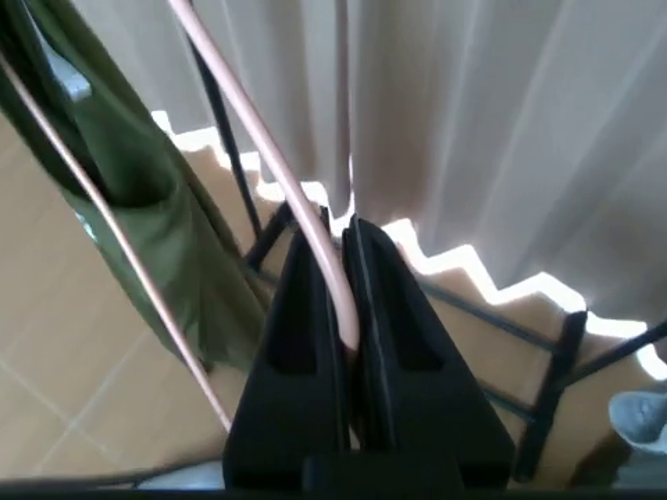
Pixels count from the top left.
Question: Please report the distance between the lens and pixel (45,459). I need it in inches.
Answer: 37

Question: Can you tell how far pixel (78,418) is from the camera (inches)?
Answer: 38

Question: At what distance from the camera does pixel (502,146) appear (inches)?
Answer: 29

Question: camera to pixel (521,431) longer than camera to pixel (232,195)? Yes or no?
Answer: No

